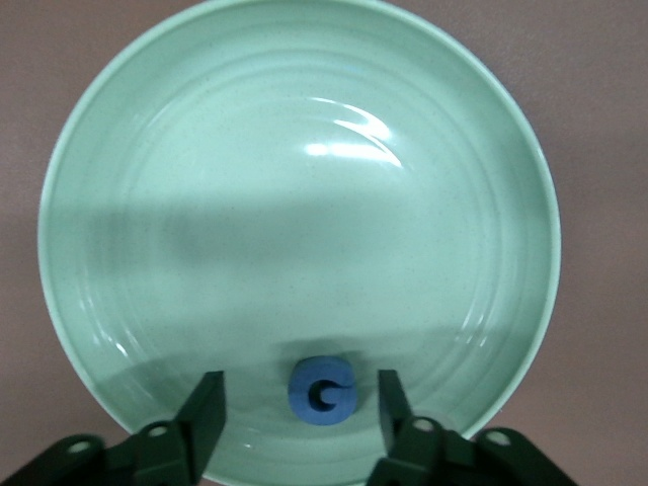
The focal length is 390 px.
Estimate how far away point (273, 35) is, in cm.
14.4
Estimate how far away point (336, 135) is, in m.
0.159
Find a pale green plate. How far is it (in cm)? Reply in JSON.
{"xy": [289, 181], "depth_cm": 16.3}
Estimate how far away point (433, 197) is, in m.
0.162
